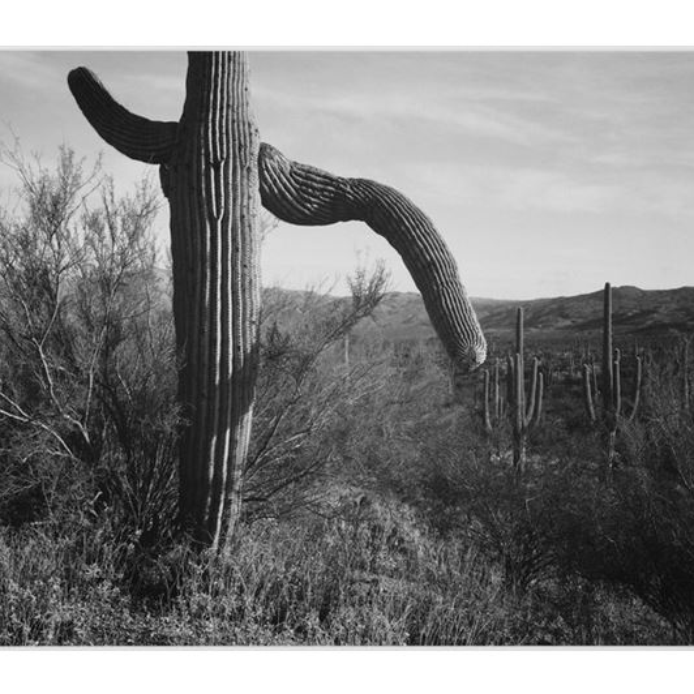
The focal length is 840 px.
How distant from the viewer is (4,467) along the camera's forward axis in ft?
15.1

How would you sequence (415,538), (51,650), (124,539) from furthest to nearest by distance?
(415,538), (124,539), (51,650)

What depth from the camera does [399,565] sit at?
4.73 metres

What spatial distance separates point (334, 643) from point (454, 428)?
6.21 meters

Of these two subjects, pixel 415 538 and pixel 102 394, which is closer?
pixel 102 394

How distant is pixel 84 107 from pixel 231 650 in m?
2.94

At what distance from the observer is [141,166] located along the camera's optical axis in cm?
465

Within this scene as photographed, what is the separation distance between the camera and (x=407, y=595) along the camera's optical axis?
13.9ft

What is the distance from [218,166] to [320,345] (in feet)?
4.25

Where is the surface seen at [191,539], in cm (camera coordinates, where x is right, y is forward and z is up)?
(-79, 424, -97)

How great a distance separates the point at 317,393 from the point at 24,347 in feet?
5.98

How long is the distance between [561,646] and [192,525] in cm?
191

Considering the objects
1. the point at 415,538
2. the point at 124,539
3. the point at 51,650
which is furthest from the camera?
the point at 415,538

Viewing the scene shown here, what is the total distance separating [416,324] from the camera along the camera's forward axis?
38.0ft

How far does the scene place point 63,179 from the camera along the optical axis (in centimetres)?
454

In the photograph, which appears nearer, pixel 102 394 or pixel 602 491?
pixel 102 394

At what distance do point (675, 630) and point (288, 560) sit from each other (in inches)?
80.4

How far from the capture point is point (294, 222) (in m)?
4.53

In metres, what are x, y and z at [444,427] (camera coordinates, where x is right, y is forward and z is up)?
(1.17, 10.15, -0.97)

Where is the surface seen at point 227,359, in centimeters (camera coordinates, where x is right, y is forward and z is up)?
(-60, 421, -6)

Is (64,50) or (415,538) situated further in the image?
(415,538)

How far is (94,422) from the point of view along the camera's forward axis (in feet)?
15.4

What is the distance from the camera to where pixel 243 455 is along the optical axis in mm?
4376
